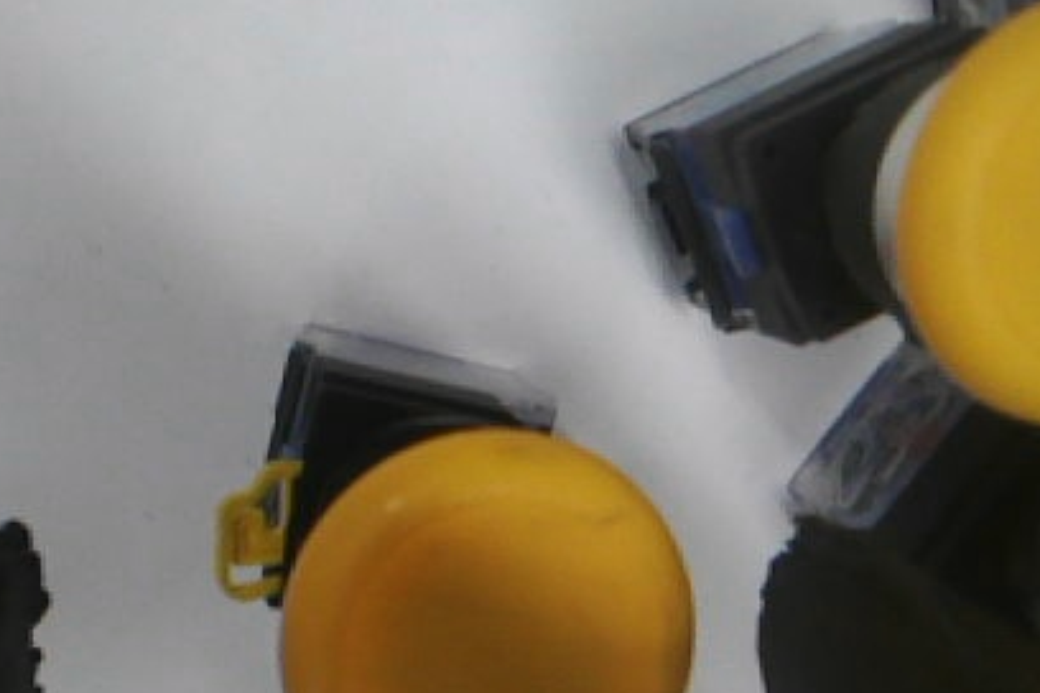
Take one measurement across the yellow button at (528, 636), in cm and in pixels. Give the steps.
Real size ≈ 3.7 cm
Edges: (284, 636), (692, 636)
Apparent size = 692 − 284 = 408 px
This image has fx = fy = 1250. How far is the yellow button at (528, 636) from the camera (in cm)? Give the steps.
Depth = focal length × real size ÷ apparent size = 1250 × 3.7 ÷ 408 = 11.3 cm
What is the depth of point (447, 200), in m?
0.178
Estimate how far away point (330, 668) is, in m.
0.110
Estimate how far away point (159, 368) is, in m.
0.176
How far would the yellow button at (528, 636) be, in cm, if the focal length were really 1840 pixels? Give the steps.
Depth = focal length × real size ÷ apparent size = 1840 × 3.7 ÷ 408 = 16.7 cm
